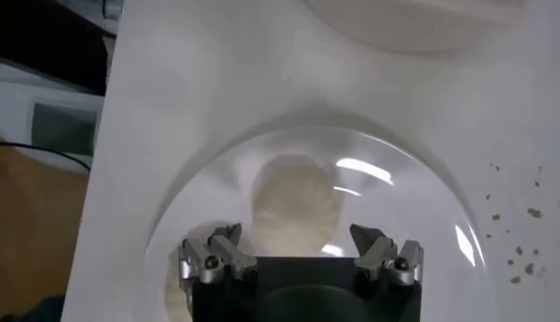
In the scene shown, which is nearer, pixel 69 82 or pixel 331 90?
pixel 331 90

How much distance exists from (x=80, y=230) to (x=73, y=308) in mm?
71

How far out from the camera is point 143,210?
0.897ft

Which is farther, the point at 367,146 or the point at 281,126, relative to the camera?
the point at 281,126

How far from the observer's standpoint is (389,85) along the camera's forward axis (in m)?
0.294

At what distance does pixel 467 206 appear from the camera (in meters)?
0.289

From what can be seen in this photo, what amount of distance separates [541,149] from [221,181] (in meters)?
0.329

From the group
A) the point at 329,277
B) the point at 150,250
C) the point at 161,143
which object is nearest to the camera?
the point at 329,277

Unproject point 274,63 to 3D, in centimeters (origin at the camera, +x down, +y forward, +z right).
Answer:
(-10.0, 29.0, -0.9)

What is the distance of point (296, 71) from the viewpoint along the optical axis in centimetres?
29.1

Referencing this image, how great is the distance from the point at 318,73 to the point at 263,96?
61 millimetres

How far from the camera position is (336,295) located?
0.442ft

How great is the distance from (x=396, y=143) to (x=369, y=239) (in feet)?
0.436

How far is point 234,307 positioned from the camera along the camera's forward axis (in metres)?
0.128

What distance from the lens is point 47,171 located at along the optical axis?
3.250 ft

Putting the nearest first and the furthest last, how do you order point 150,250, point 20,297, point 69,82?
point 150,250
point 69,82
point 20,297

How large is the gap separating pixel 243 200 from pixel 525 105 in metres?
0.309

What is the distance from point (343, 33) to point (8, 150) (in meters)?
1.237

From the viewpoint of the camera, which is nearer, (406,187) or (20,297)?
(406,187)

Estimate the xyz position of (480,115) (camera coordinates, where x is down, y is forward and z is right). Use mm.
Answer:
(-49, 297, 206)

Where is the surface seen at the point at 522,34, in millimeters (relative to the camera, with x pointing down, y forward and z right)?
(-137, 304, 256)

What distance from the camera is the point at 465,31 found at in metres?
0.302

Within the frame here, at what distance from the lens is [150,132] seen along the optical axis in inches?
10.99
